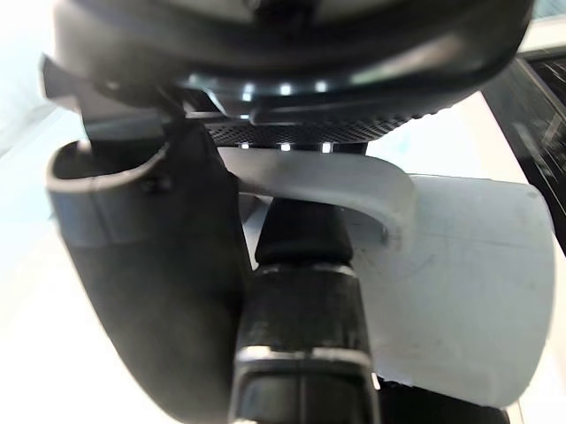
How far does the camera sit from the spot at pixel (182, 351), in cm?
6.2 centimeters.

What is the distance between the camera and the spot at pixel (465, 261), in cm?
7.8 centimeters.

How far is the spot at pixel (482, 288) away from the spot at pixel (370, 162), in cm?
4.7 centimeters.

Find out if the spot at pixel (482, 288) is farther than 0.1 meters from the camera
No.

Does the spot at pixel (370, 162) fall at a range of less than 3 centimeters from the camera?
No.

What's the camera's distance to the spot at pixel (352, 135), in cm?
6.8 centimeters.

